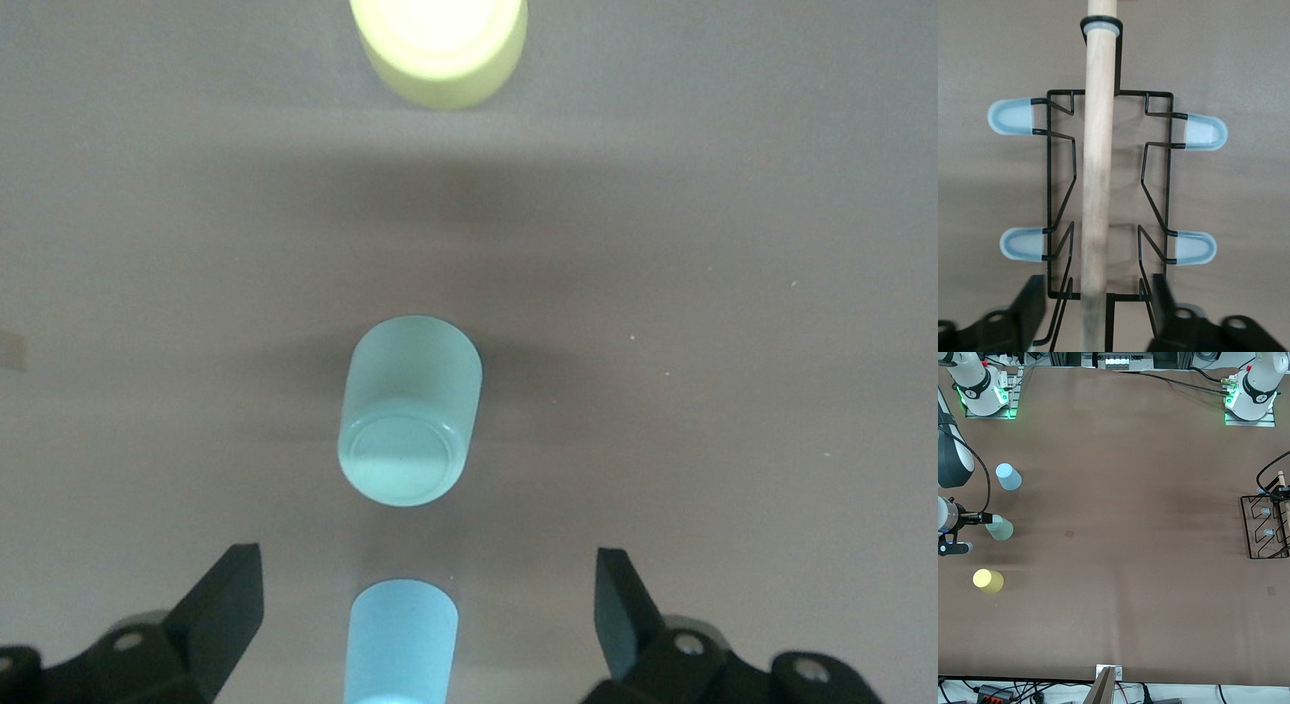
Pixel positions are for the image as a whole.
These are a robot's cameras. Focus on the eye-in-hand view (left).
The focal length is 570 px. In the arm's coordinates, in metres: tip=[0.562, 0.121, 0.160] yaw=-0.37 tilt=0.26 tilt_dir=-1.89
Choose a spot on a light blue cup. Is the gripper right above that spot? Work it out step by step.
Light blue cup: pixel (398, 645)
Where the gripper would land: (442, 422)
Offset right in the image ≈ -0.033 m
Offset up in the image ≈ -0.177 m
Image right, in the arm's axes = (cos(yaw), sin(yaw)) = (cos(-0.37), sin(-0.37)) = (0.932, -0.362)
Image up, in the arm's axes = (-sin(yaw), cos(yaw)) = (0.362, 0.932)
Move = offset right × image right + offset up × image up = -0.033 × (0.932, -0.362) + (-0.177) × (0.362, 0.932) = (-0.095, -0.153) m
Goal = tip + move = (0.562, 0.121) + (-0.095, -0.153) = (0.467, -0.032) m
Length of the move = √((-0.095)² + (-0.153)²) = 0.180 m
Lined up (within 0.02 m)? 0.180 ≥ 0.02, so no
